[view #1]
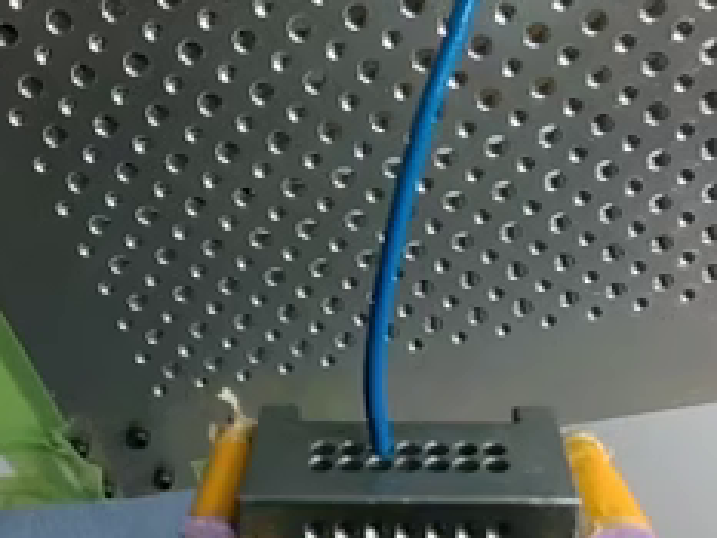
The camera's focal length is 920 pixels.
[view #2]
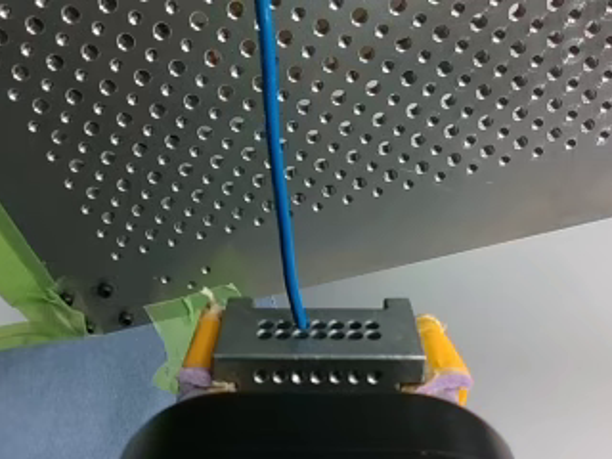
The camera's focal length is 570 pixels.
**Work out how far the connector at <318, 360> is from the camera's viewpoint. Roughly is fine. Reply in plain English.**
Estimated at 108 mm.

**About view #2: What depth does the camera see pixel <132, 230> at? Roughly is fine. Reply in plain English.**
Depth: 379 mm.

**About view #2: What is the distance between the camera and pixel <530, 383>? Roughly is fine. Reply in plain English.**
518 mm or so.

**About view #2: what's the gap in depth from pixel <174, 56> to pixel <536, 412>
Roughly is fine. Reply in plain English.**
Pixel <536, 412> is farther by 242 mm.

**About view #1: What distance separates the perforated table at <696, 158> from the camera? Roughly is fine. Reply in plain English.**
The perforated table at <696, 158> sits about 356 mm away.

